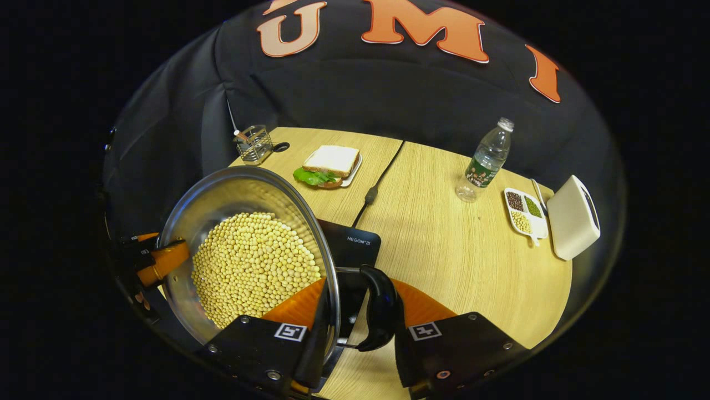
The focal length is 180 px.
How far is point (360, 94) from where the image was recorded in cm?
47.8

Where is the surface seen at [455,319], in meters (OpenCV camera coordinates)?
(0.049, 0.065, 0.060)

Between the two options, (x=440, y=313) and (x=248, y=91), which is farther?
(x=248, y=91)

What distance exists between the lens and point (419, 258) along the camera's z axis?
0.304 m

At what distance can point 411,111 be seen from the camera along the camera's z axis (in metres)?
0.481

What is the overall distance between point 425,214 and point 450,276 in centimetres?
15.8

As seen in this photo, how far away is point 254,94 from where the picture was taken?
49.1cm

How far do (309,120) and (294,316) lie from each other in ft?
2.345

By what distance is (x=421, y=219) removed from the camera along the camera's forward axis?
1.168ft

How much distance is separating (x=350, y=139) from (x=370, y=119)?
0.355 ft

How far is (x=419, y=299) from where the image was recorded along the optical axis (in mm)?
95

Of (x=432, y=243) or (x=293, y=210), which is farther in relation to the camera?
(x=432, y=243)

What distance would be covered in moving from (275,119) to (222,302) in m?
0.748

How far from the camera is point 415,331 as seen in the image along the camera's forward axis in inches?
2.29

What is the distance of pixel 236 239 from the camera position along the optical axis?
0.199 metres

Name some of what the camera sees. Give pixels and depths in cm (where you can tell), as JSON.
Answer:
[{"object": "dark induction cooktop", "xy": [353, 244]}, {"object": "sandwich plate", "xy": [330, 165], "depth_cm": 39.1}, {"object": "white box", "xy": [574, 224]}, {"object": "water bottle", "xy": [487, 161]}, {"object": "divided dish", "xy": [523, 214]}, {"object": "cord", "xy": [371, 195]}]

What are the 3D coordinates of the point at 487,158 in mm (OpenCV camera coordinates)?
(253, -101, 263)

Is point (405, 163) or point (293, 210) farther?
point (405, 163)
